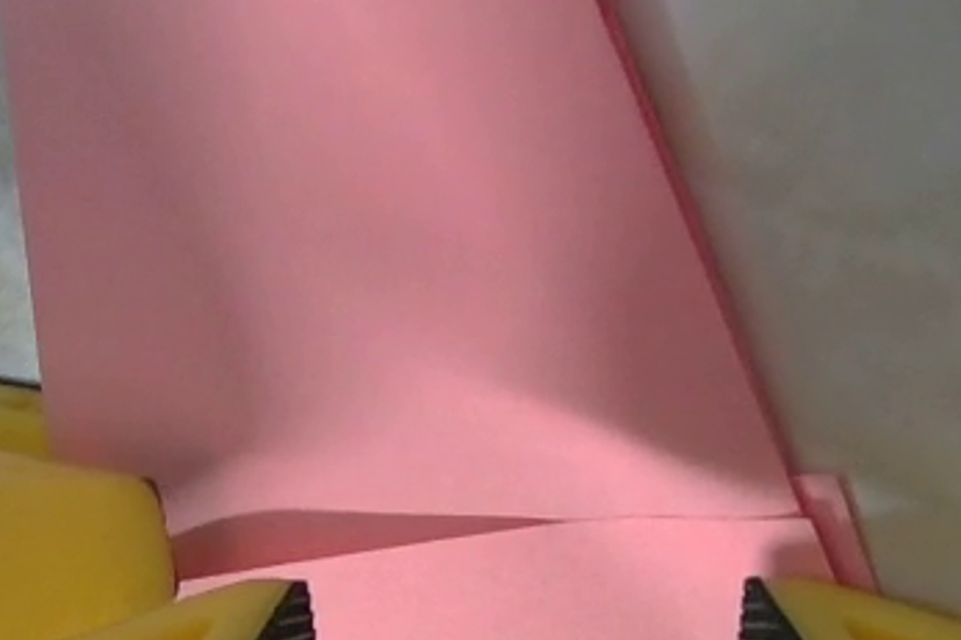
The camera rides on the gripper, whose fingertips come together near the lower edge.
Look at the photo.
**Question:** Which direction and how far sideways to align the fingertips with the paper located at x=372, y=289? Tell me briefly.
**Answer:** For the paper located at x=372, y=289: 1.8 centimetres left.

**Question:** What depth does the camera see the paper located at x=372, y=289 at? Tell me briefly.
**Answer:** 12.6 centimetres from the camera.

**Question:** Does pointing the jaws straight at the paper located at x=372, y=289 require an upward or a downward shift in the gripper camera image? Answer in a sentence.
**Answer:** Go up.

